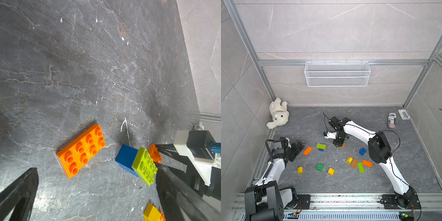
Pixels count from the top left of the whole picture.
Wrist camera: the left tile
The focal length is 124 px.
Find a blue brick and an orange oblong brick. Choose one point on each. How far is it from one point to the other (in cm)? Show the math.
Blue brick: pixel (126, 158), depth ~ 20.7 cm
Orange oblong brick: pixel (81, 151), depth ~ 14.9 cm
Difference in the image plane ~ 7.5 cm
Depth difference = 20.7 - 14.9 = 5.8 cm
Total distance = sqrt(difference in the image plane**2 + depth difference**2) = sqrt(7.5**2 + 5.8**2) = 9.5 cm
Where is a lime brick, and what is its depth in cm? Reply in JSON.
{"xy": [144, 165], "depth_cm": 18.3}
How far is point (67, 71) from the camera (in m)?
0.140
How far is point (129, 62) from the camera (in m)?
0.220
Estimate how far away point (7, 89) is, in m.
0.105
